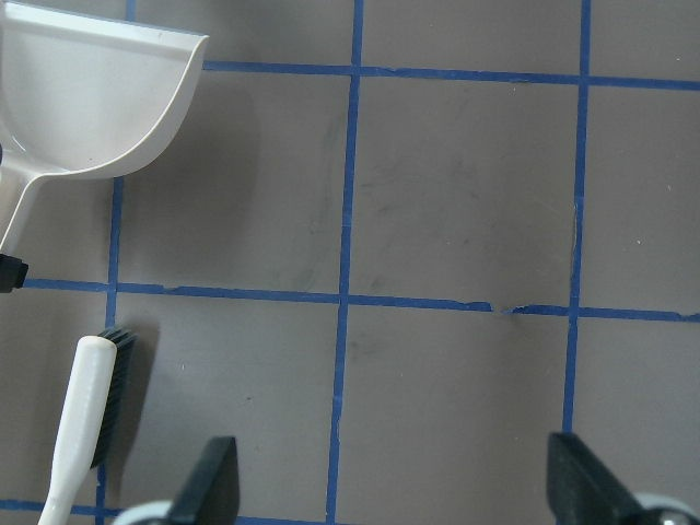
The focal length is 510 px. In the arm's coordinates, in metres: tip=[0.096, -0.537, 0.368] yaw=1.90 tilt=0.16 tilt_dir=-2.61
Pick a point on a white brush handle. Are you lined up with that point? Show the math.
White brush handle: pixel (95, 352)
Spot straight below the gripper: (376, 339)
Error right in the image ≈ -0.263 m
Error up in the image ≈ -0.004 m
Image right, in the arm's axes = (cos(yaw), sin(yaw)) = (cos(1.90), sin(1.90)) = (-0.323, 0.946)
Image up, in the arm's axes = (-sin(yaw), cos(yaw)) = (-0.946, -0.323)
Move = error right × image right + error up × image up = -0.263 × (-0.323, 0.946) + (-0.004) × (-0.946, -0.323) = (0.089, -0.248) m
New position = tip + move = (0.096, -0.537) + (0.089, -0.248) = (0.185, -0.785) m
Length of the move = √(0.089² + (-0.248)²) = 0.263 m
Lined up (within 0.02 m)? 0.263 ≥ 0.02, so no
